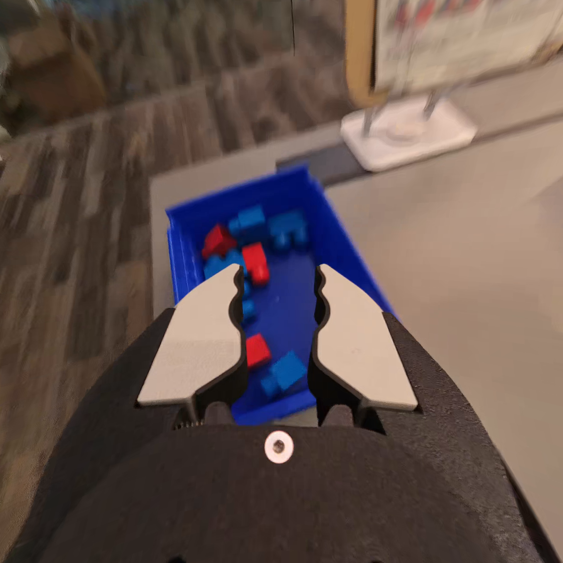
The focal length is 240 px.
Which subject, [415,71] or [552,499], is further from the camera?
[415,71]

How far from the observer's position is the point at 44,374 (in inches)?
44.29

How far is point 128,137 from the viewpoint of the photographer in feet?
6.362

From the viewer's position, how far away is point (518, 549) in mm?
41

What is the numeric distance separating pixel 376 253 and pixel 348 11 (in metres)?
0.301

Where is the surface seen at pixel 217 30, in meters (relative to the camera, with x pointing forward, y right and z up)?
(2.705, -0.734, 2.869)

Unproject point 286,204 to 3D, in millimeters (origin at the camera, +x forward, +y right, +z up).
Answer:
(384, 8, 124)

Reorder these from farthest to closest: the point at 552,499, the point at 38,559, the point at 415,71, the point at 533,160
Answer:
the point at 533,160
the point at 415,71
the point at 552,499
the point at 38,559

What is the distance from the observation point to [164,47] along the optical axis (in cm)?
269.4

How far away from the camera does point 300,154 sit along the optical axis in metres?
0.500

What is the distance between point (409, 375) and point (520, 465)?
1.062ft

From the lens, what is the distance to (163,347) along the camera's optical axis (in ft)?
0.249

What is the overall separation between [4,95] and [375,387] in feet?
13.604

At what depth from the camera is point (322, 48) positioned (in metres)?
2.178

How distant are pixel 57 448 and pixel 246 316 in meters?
0.276

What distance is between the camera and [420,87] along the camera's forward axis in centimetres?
32.8

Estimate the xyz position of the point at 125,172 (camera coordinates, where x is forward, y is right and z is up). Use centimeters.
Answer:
(173.7, -114.4, 79.9)

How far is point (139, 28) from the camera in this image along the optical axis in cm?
308.8

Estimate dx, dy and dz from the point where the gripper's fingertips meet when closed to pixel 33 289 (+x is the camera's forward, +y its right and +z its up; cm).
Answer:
(121.6, -142.5, -5.6)

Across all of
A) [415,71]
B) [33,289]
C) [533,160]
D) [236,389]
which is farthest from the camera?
[33,289]

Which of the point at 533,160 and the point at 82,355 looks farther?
the point at 82,355

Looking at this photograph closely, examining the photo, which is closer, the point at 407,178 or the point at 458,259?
the point at 458,259

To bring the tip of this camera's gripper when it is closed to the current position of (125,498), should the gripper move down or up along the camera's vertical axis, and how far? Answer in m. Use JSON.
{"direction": "down", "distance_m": 0.046}

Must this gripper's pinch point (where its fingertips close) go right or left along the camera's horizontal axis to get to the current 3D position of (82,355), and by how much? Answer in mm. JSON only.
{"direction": "left", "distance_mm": 959}

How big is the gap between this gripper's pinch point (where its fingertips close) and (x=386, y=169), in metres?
0.422

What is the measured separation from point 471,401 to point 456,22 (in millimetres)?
473

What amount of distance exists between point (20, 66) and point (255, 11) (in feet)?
8.169
